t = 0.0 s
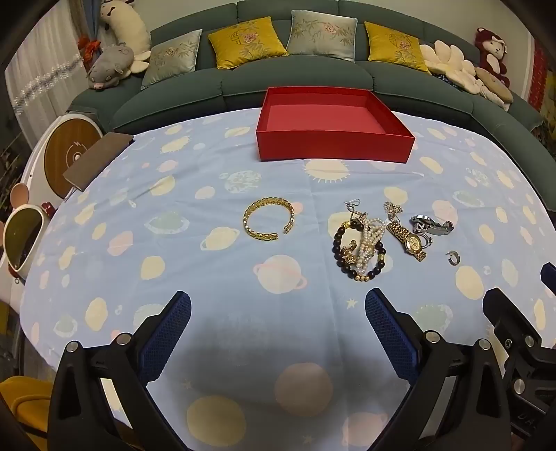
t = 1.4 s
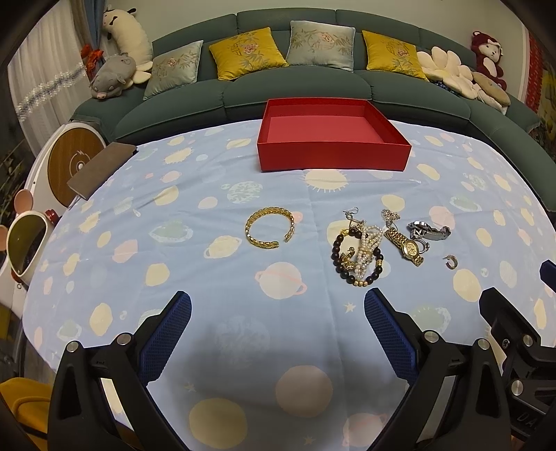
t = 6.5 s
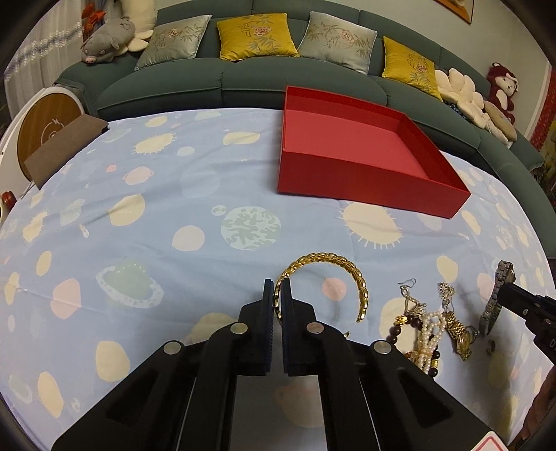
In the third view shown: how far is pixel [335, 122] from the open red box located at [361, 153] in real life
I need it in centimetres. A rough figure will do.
10 cm.

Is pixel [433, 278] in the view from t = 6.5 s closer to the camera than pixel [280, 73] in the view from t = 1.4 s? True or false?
True.

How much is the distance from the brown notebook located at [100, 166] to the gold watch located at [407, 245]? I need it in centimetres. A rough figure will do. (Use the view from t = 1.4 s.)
69 cm.

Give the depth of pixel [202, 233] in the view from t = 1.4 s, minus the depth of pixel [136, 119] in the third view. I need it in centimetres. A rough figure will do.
-7 cm.

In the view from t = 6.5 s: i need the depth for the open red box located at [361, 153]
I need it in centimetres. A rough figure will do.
29 cm.

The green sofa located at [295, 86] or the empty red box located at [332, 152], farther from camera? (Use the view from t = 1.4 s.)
The green sofa.

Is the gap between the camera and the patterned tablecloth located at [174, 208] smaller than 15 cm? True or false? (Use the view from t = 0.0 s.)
False.

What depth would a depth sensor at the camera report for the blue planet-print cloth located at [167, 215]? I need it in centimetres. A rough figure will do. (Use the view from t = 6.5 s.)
19 cm.

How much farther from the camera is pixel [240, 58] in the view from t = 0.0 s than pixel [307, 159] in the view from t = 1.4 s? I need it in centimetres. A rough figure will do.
60 cm.

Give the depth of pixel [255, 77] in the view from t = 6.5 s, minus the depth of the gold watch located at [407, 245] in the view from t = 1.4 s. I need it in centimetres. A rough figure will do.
47 cm.

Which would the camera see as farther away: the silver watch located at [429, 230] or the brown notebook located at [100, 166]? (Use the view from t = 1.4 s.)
The brown notebook.

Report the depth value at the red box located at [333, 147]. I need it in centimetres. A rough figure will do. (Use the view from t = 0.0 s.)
29 cm.

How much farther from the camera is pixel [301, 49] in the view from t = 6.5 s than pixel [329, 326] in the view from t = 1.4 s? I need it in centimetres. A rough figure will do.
70 cm.

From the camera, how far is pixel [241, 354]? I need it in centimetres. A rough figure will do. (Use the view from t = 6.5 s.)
7 cm.

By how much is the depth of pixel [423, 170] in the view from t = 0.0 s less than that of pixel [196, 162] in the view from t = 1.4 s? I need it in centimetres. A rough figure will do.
9 cm.

